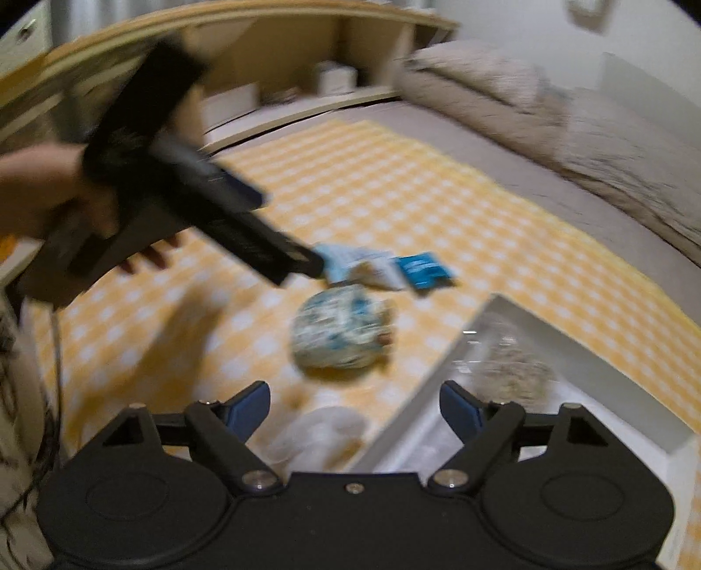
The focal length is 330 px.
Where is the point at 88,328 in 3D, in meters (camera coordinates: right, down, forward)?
(-0.307, 0.027, 0.276)

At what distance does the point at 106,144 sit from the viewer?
10.2 cm

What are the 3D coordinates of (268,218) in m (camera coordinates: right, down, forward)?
(-0.122, -0.118, 0.421)

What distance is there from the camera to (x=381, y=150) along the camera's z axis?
0.597 metres

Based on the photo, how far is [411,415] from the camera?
9.58 inches

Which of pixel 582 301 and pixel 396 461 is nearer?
pixel 396 461

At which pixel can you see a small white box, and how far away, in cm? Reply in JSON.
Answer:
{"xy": [334, 79], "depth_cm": 73.7}

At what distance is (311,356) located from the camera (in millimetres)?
278

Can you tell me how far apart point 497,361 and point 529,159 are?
0.692 meters

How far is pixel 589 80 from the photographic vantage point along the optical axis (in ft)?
2.288

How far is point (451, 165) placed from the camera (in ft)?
1.937

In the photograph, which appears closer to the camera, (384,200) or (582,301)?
(582,301)

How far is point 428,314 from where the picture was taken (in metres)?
0.349

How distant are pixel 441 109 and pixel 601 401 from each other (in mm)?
851

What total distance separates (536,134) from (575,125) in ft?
0.432

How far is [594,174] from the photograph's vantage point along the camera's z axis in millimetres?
609

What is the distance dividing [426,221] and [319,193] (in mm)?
169

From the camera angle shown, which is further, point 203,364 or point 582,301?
point 582,301
